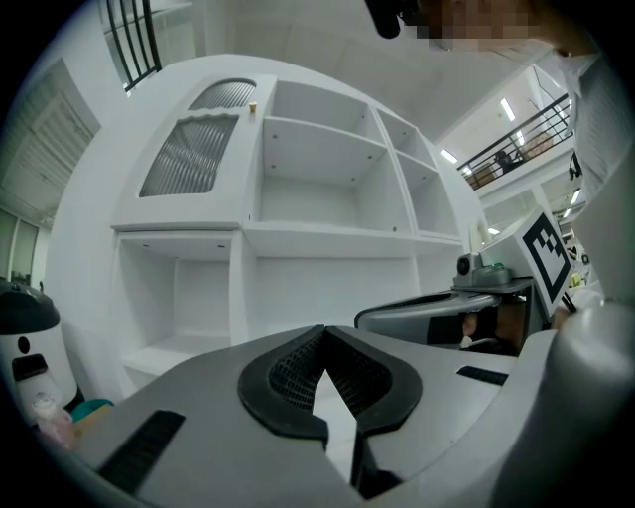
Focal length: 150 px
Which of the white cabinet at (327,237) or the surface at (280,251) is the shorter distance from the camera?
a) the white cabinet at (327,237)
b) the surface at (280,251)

a) the white cabinet at (327,237)

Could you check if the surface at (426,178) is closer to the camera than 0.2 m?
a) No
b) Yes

a) No

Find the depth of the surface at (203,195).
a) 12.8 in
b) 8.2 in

b) 8.2 in

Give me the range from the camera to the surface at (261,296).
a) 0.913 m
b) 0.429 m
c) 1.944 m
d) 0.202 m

b) 0.429 m

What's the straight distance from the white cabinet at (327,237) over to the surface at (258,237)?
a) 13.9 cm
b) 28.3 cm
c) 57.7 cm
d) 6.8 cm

a) 13.9 cm

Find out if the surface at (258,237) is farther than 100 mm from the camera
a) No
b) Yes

b) Yes

